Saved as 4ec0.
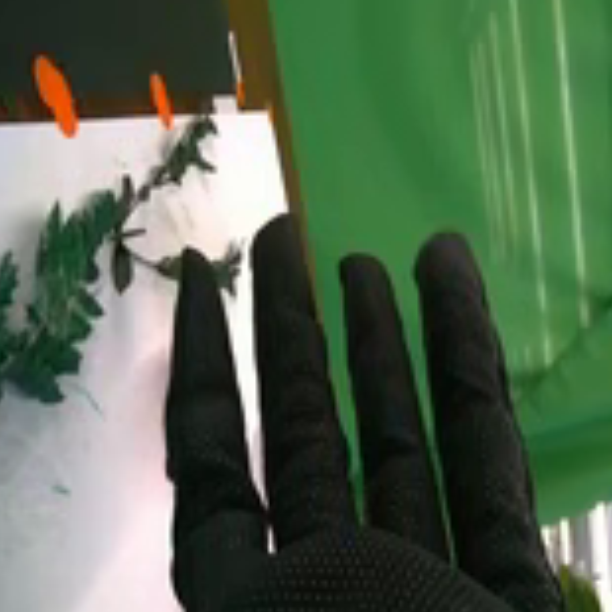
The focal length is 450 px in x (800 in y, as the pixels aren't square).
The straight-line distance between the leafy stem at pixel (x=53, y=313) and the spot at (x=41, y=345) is 1 centimetre.
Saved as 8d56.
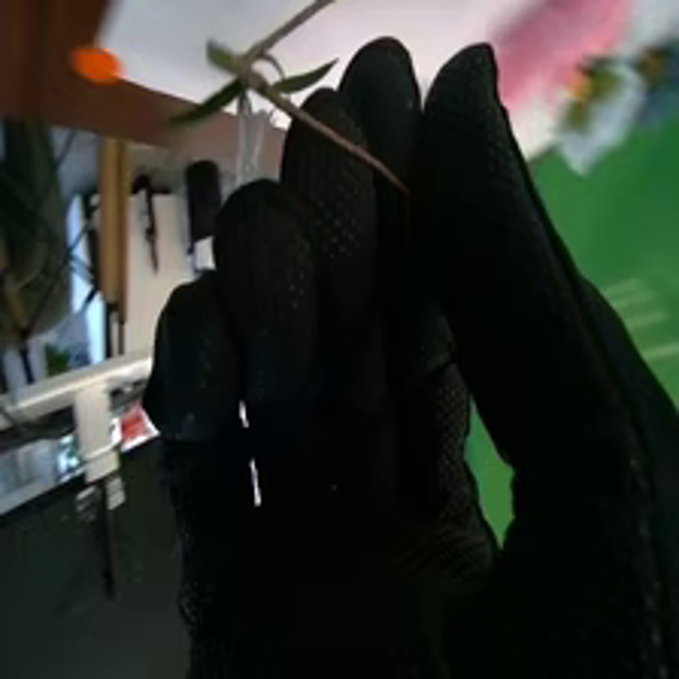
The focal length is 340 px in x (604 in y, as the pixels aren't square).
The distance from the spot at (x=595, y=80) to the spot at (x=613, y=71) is 1 centimetre.
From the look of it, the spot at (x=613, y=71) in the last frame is 22 centimetres from the camera.
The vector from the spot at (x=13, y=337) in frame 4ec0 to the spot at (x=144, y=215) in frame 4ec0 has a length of 10 centimetres.
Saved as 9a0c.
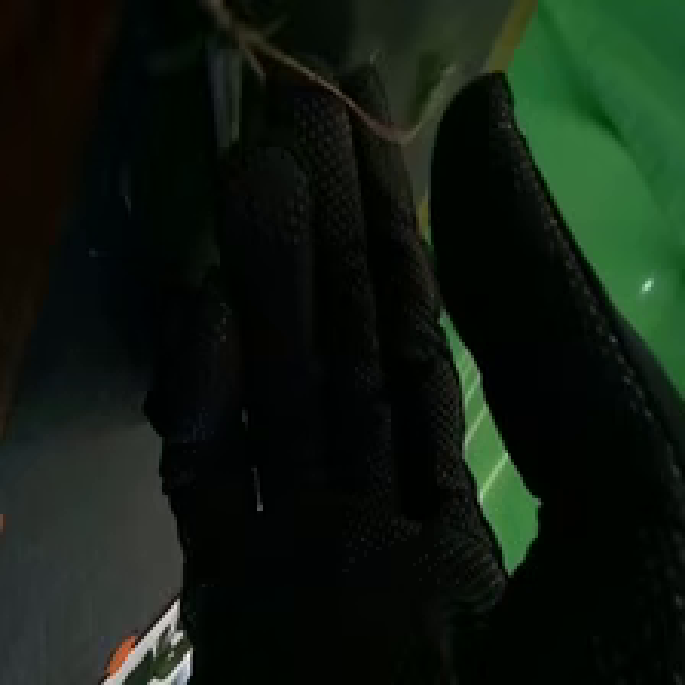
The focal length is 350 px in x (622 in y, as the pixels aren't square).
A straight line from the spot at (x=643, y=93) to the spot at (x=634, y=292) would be 34 centimetres long.
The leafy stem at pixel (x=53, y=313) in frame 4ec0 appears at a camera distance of 21 centimetres.
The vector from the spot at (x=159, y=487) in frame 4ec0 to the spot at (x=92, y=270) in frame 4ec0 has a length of 7 centimetres.
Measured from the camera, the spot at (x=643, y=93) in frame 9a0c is 103 centimetres away.
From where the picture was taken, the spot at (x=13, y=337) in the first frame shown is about 19 centimetres away.
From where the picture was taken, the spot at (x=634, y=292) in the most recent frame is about 109 centimetres away.
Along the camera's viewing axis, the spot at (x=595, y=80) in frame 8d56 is 23 centimetres out.
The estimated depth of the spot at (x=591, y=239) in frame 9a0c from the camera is 111 centimetres.
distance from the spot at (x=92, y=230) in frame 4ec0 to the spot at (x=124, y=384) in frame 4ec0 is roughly 5 centimetres
